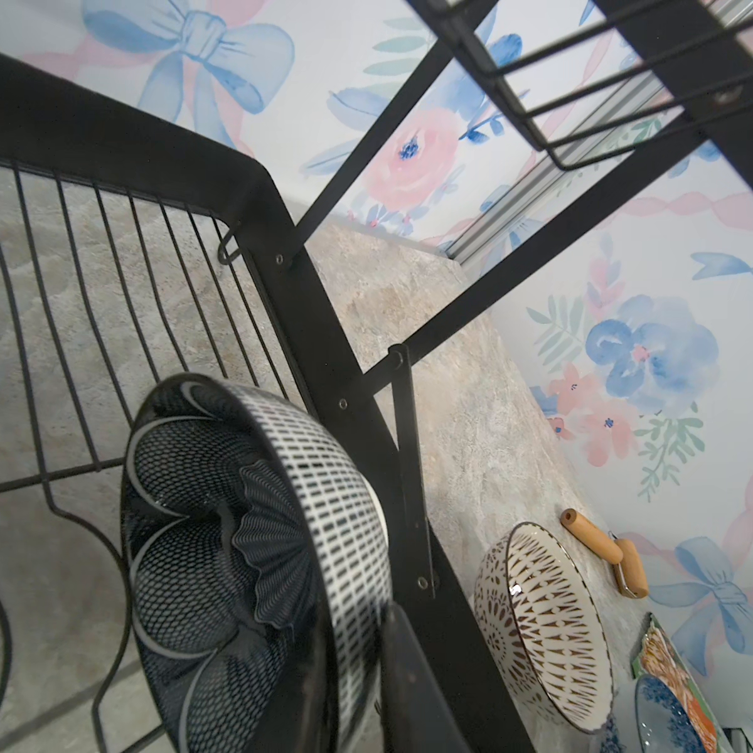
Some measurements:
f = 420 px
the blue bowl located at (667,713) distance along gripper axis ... 12.4 centimetres
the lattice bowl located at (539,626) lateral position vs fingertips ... 13.5 centimetres right
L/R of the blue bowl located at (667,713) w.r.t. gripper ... right
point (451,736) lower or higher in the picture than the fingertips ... lower
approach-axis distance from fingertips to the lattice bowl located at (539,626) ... 14.0 centimetres
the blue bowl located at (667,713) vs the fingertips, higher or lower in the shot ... lower
